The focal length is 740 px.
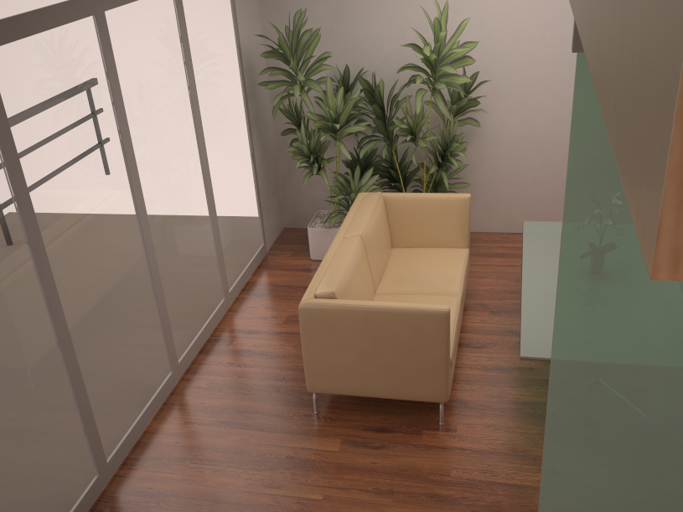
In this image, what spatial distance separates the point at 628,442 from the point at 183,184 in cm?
383

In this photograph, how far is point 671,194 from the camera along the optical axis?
1.49ft

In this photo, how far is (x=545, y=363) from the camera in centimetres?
493

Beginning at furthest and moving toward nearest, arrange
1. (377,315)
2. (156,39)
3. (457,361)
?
(457,361) → (156,39) → (377,315)

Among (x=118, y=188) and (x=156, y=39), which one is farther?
(x=156, y=39)

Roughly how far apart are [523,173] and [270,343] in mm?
2775

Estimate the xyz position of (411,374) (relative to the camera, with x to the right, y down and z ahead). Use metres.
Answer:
(0.40, 0.69, 4.30)

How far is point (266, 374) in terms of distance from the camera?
5.01m

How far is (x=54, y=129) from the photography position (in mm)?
3588

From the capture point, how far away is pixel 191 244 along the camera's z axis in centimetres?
517

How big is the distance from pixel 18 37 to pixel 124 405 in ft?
6.91

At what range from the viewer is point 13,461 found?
10.8 ft

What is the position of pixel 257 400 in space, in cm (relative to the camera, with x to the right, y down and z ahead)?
(-55, 94, 475)

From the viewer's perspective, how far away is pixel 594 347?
5.47 ft

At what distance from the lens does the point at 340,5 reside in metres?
6.29

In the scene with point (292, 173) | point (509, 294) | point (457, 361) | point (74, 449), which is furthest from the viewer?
point (292, 173)

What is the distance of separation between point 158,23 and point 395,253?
7.67ft

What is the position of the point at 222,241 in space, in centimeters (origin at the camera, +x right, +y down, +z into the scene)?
(-93, -11, 573)

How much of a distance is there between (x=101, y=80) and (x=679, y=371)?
3.33m

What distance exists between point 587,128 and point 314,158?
473cm

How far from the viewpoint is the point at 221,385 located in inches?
194

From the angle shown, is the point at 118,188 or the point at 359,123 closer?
the point at 118,188

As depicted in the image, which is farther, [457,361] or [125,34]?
[457,361]
